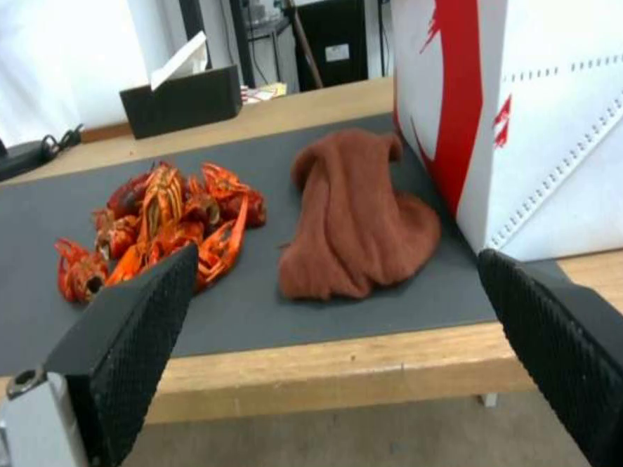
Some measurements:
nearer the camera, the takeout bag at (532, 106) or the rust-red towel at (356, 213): The takeout bag.
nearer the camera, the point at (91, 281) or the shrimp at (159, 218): The point at (91, 281).
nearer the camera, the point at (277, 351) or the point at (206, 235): The point at (277, 351).
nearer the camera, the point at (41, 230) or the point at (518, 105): The point at (518, 105).
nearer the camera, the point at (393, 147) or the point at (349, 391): The point at (349, 391).
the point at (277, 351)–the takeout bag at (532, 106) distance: 0.193 metres.
